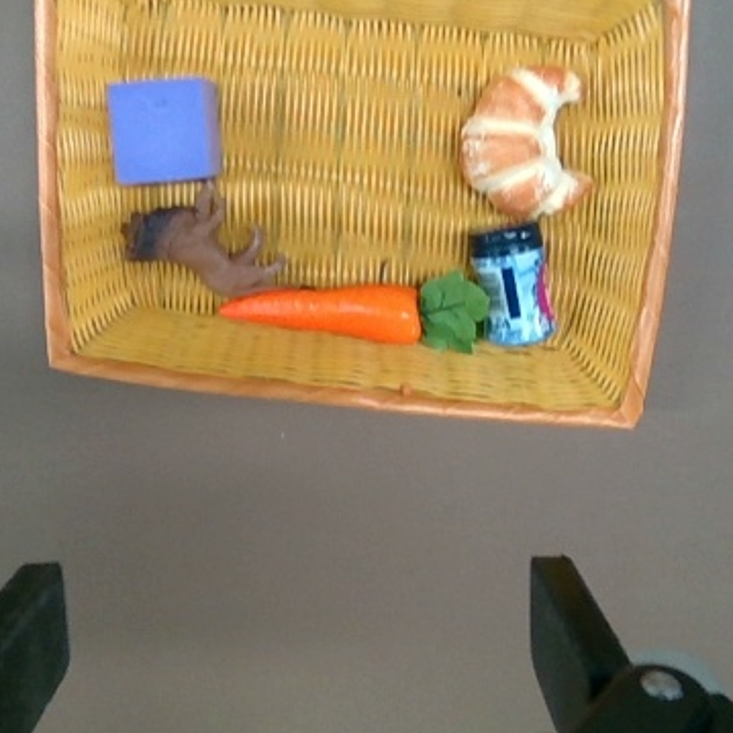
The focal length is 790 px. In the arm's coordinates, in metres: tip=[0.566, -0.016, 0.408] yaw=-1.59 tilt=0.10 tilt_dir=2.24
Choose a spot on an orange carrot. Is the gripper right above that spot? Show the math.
Orange carrot: pixel (378, 311)
Spot straight below the gripper: (375, 266)
Error right in the image ≈ 0.003 m
Error up in the image ≈ -0.027 m
Image right, in the arm's axes = (cos(yaw), sin(yaw)) = (cos(-1.59), sin(-1.59)) = (-0.019, -1.000)
Image up, in the arm's axes = (-sin(yaw), cos(yaw)) = (1.000, -0.019)
Move = error right × image right + error up × image up = 0.003 × (-0.019, -1.000) + (-0.027) × (1.000, -0.019) = (-0.027, -0.002) m
Goal = tip + move = (0.566, -0.016) + (-0.027, -0.002) = (0.539, -0.018) m
Distance to move = √((-0.027)² + (-0.002)²) = 0.027 m
Lined up (within 0.02 m)? 0.027 ≥ 0.02, so no
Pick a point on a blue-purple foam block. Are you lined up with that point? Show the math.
Blue-purple foam block: pixel (160, 117)
Spot straight below the gripper: (375, 266)
Error right in the image ≈ -0.130 m
Error up in the image ≈ 0.104 m
Image right, in the arm's axes = (cos(yaw), sin(yaw)) = (cos(-1.59), sin(-1.59)) = (-0.019, -1.000)
Image up, in the arm's axes = (-sin(yaw), cos(yaw)) = (1.000, -0.019)
Move = error right × image right + error up × image up = -0.130 × (-0.019, -1.000) + 0.104 × (1.000, -0.019) = (0.106, 0.128) m
Goal = tip + move = (0.566, -0.016) + (0.106, 0.128) = (0.672, 0.112) m
Distance to move = √(0.106² + 0.128²) = 0.166 m
Lined up (within 0.02 m)? 0.166 ≥ 0.02, so no
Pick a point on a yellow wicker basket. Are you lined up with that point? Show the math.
Yellow wicker basket: pixel (352, 54)
Spot straight below the gripper: (375, 266)
Error right in the image ≈ -0.015 m
Error up in the image ≈ 0.146 m
Image right, in the arm's axes = (cos(yaw), sin(yaw)) = (cos(-1.59), sin(-1.59)) = (-0.019, -1.000)
Image up, in the arm's axes = (-sin(yaw), cos(yaw)) = (1.000, -0.019)
Move = error right × image right + error up × image up = -0.015 × (-0.019, -1.000) + 0.146 × (1.000, -0.019) = (0.146, 0.012) m
Goal = tip + move = (0.566, -0.016) + (0.146, 0.012) = (0.712, -0.004) m
Distance to move = √(0.146² + 0.012²) = 0.146 m
Lined up (within 0.02 m)? 0.146 ≥ 0.02, so no
